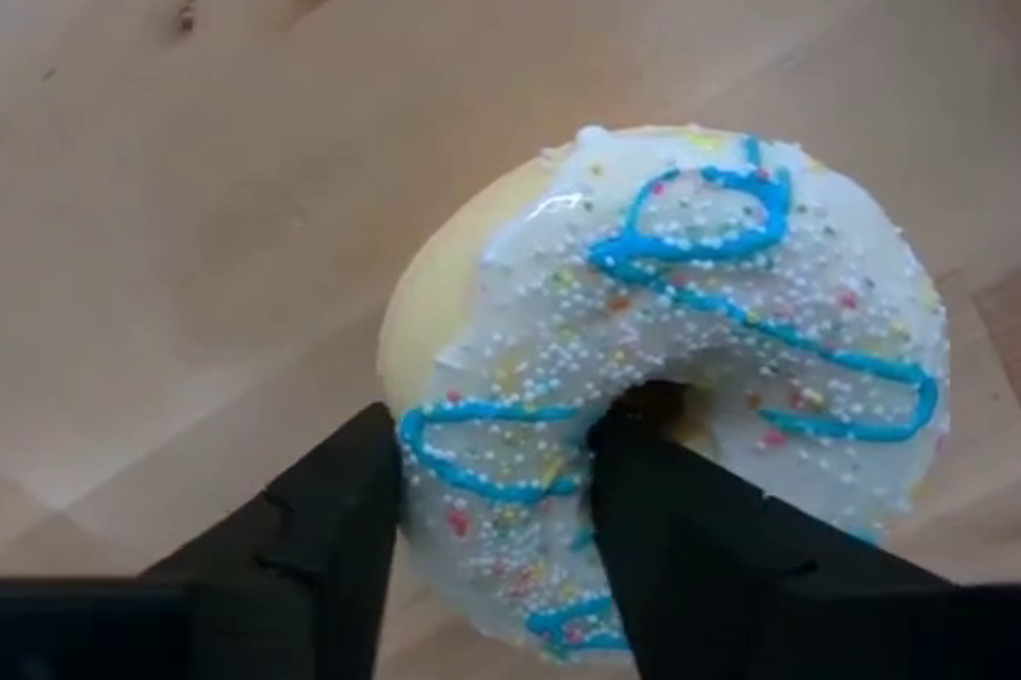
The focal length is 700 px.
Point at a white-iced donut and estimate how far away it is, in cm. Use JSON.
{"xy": [672, 254], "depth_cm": 7.6}
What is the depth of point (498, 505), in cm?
8.8
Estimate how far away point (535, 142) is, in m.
0.119
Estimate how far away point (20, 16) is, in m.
0.116
